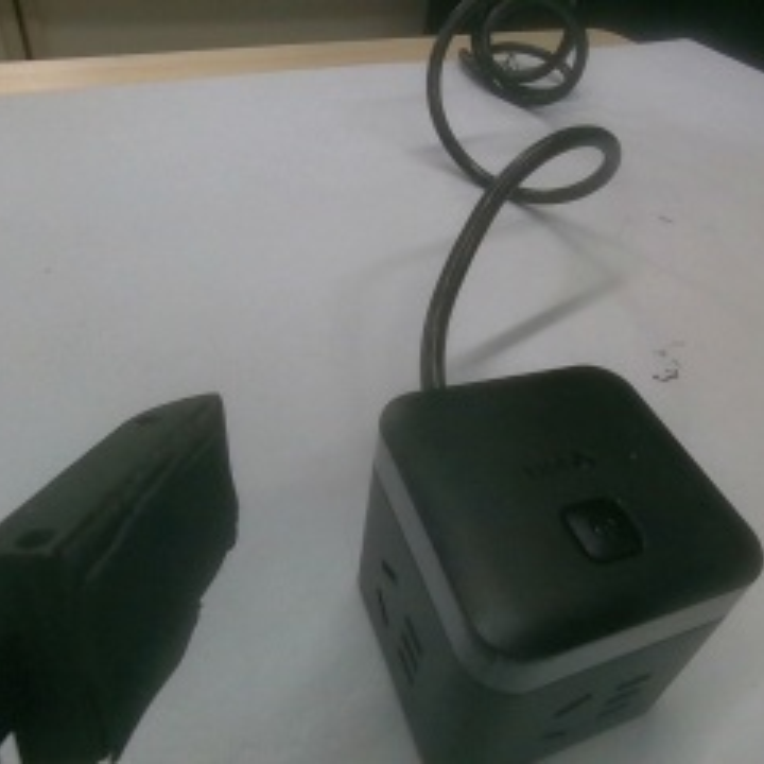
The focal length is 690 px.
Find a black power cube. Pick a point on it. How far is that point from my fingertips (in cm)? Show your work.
Where the fingertips would meet: at (518, 422), depth: about 11.2 cm
Black power cube: at (561, 549), depth: about 11.5 cm
Forward = object depth - fingertip depth = 11.5 - 11.2 = 0.3 cm
Right of the fingertips: about 0.8 cm
Down from the fingertips: about 2.1 cm
Total distance = sqrt(forward^2 + right^2 + down^2) = sqrt(0.3^2 + 0.8^2 + 2.1^2) = 2.3 cm
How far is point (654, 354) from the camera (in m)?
0.259
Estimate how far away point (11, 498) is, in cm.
17.0
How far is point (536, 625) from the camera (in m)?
0.104
